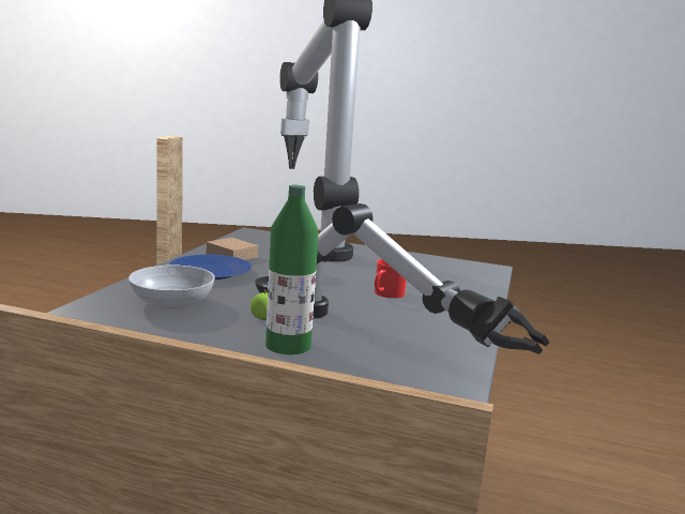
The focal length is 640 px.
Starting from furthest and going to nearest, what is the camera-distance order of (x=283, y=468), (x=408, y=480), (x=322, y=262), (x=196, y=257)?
(x=196, y=257), (x=322, y=262), (x=283, y=468), (x=408, y=480)

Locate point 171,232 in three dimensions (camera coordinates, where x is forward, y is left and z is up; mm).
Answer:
(2850, 765, 108)

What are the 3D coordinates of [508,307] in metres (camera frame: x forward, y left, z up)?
(1.170, -0.306, -0.093)

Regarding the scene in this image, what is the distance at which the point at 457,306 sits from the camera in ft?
4.02

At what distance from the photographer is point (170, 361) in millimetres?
878

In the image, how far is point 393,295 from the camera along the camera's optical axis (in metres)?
1.55

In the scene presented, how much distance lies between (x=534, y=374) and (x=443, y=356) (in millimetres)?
1568

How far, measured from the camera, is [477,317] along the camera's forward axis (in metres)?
1.19

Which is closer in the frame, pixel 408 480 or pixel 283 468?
pixel 408 480

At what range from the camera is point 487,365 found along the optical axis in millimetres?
1210

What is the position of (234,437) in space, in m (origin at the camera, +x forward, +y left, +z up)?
(0.877, 0.148, -0.249)

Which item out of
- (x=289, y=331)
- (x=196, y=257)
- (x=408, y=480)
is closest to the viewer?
(x=408, y=480)

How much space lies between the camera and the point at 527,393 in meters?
2.48

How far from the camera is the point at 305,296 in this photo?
1.17 metres

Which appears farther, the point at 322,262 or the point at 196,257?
the point at 196,257

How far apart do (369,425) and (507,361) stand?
2.08m

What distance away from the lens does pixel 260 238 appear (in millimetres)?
2031

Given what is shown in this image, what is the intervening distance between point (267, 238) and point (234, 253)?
0.31m

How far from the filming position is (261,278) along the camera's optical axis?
1.52 meters

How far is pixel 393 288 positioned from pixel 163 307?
54.2 centimetres

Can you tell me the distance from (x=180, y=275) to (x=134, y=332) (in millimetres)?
579

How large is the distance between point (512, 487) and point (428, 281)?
91.4cm

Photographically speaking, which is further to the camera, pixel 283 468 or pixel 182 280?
pixel 182 280
